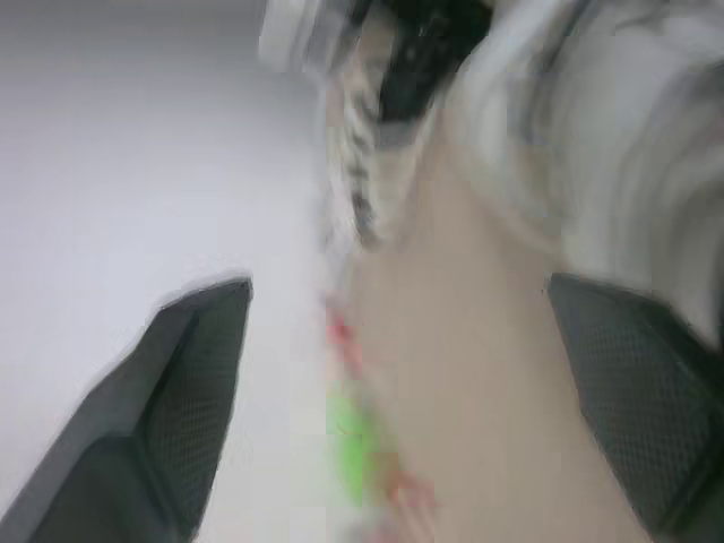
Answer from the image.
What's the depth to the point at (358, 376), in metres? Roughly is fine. Somewhere near 0.73 m.
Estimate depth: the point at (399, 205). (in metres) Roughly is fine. That's 0.44 m.
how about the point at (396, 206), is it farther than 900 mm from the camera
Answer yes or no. No.
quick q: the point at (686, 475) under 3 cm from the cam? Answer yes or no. No.
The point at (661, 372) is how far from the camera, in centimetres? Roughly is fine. Its depth is about 7 cm.
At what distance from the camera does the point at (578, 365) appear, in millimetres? Around 93 mm.
